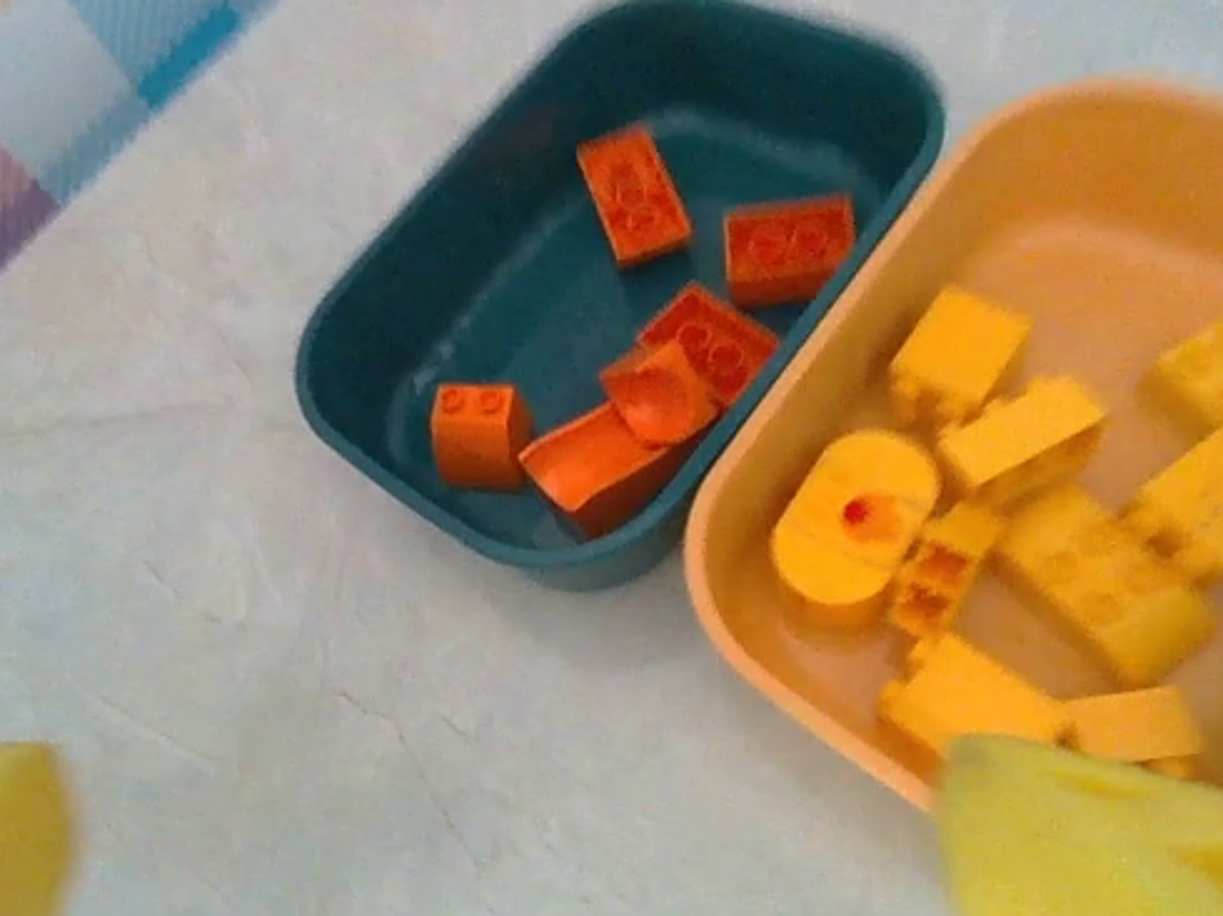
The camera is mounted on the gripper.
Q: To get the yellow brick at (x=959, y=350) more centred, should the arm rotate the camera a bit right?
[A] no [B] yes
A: B
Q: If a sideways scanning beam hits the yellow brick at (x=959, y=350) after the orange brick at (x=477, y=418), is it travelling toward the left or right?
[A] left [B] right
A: B
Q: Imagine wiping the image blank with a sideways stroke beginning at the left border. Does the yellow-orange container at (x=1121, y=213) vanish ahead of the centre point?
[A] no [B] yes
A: A
